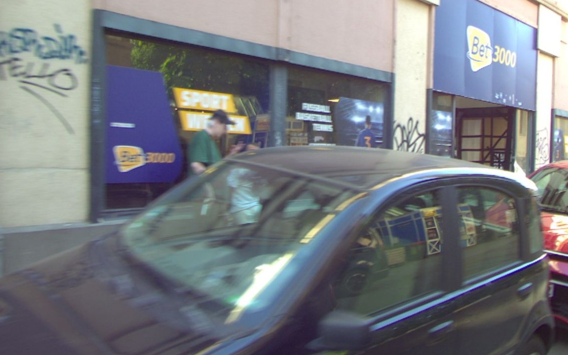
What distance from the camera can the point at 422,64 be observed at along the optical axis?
831cm

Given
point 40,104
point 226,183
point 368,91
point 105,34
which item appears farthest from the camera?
point 368,91

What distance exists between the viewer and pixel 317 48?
6513 mm

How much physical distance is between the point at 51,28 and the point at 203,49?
1.62m

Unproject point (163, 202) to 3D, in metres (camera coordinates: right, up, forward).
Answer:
(-0.62, -0.13, 2.54)

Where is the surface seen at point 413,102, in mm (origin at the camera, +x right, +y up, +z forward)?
(2154, 1203, 8196)

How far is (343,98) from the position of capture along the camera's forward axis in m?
7.05

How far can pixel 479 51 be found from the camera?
31.2 feet

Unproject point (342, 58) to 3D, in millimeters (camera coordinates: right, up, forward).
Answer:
(819, 1595, 6834)

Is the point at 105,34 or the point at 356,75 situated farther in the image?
the point at 356,75

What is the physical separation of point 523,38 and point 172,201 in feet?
34.8

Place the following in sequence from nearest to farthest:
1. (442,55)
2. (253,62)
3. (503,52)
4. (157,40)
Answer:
(157,40) < (253,62) < (442,55) < (503,52)

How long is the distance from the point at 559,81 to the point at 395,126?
7.05m

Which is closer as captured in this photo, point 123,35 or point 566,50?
point 123,35

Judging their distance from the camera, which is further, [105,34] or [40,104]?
[105,34]

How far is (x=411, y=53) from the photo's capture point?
8094 mm

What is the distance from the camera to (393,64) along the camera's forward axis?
25.1ft

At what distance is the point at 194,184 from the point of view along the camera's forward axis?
2.65m

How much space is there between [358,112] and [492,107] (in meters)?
5.67

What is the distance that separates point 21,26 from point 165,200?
8.67ft

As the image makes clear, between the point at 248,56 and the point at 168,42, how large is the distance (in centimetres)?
103

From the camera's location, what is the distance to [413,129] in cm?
820

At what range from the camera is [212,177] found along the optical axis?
2.63m
